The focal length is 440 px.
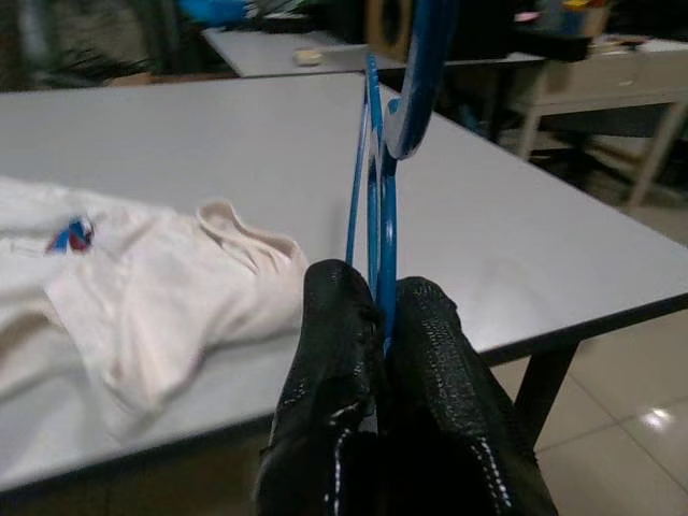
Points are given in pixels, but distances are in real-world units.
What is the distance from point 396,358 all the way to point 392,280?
1.6 centimetres

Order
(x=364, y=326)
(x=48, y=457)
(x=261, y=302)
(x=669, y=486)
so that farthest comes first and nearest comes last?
(x=669, y=486), (x=261, y=302), (x=48, y=457), (x=364, y=326)

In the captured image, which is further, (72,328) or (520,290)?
(520,290)

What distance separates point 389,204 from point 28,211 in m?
0.33

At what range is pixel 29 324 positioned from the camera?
0.22 metres

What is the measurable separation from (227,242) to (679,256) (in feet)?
1.10

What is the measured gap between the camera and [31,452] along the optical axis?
0.592ft

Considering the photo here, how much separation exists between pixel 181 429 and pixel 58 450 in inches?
1.93

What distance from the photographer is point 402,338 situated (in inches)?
2.85

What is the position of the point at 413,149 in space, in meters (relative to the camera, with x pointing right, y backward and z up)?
(0.011, -0.070, 0.017)

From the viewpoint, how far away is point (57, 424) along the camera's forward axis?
0.19 m

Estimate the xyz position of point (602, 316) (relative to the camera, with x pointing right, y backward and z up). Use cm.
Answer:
(16.1, -26.6, -3.8)

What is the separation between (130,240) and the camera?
264mm

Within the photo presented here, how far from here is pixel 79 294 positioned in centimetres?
23.2

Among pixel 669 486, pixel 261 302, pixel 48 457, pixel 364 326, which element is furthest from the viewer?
pixel 669 486

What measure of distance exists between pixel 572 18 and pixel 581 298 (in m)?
1.05

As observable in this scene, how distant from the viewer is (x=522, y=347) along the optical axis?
0.25 meters

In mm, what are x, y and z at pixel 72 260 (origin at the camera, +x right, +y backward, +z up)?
(-159, -251, -3)

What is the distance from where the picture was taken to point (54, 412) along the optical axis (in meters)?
0.19

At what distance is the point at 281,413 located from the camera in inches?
2.57

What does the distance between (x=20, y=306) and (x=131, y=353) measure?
7.1 cm

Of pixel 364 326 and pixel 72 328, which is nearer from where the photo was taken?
pixel 364 326

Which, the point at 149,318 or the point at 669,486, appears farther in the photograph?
the point at 669,486
